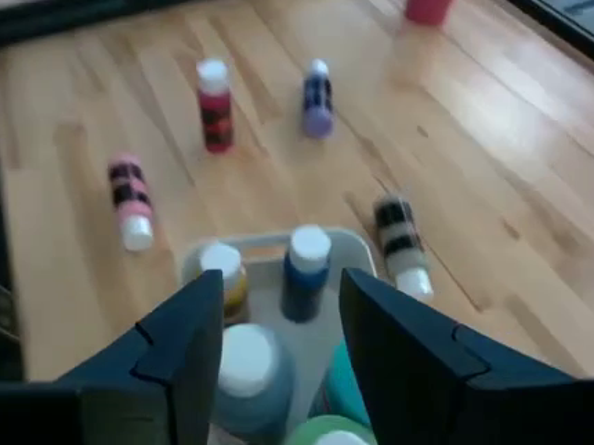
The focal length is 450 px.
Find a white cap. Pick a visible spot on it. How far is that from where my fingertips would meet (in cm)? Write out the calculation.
Where the fingertips would meet: pixel (293, 291), depth: about 10.9 cm
White cap: pixel (249, 351), depth: about 20.9 cm
Ahead = object depth - fingertip depth = 20.9 - 10.9 = 10.0 cm
Right of the fingertips: about -1.1 cm
Down from the fingertips: about 4.5 cm
Distance = sqrt(ahead^2 + right^2 + down^2) = sqrt(10.0^2 + (-1.1)^2 + 4.5^2) = 11.0 cm
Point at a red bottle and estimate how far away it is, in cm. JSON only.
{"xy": [210, 68], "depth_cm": 42.1}
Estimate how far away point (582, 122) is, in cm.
50.9
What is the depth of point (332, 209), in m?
0.446
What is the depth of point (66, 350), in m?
0.367
